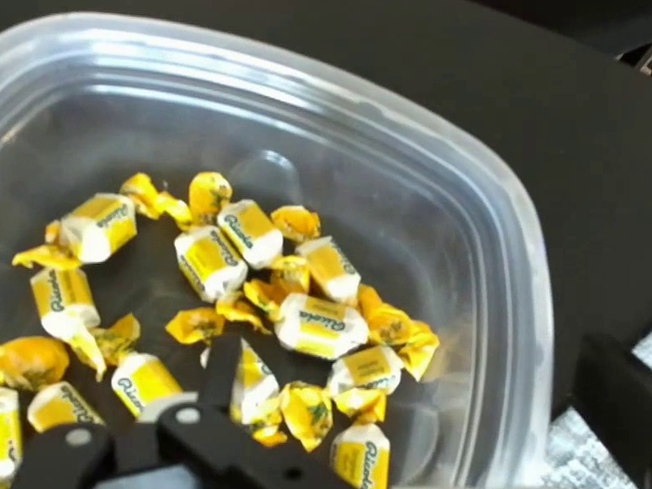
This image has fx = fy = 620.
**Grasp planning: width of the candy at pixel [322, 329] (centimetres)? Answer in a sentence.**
The candy at pixel [322, 329] measures 1.8 cm across.

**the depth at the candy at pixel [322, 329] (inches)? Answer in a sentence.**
Along the camera's viewing axis, the candy at pixel [322, 329] is 7.4 in out.

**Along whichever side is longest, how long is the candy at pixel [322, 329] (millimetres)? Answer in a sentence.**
Physically, the candy at pixel [322, 329] is about 28 mm in length.

